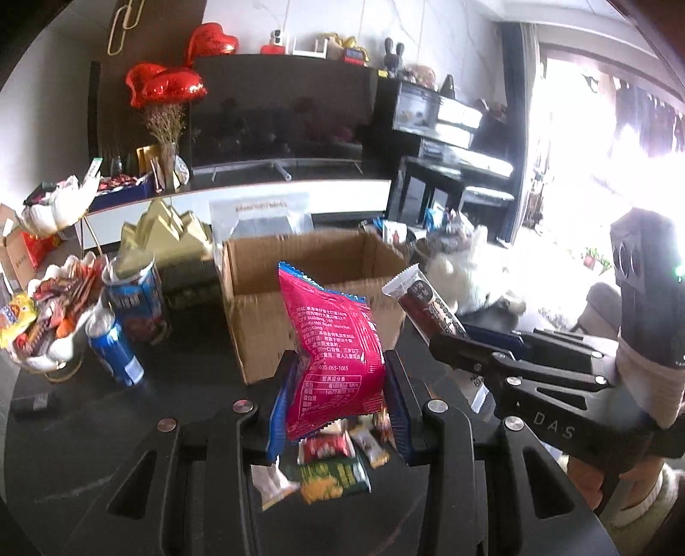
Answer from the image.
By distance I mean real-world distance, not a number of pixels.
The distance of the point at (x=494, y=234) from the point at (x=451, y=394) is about 221.5 cm.
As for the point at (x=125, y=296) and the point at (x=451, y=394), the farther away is the point at (x=451, y=394).
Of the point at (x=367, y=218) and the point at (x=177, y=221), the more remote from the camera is the point at (x=367, y=218).
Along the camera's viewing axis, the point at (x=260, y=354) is 30.5 cm out.
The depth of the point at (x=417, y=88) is 133.2 cm.
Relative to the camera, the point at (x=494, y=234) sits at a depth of 206.3 cm.
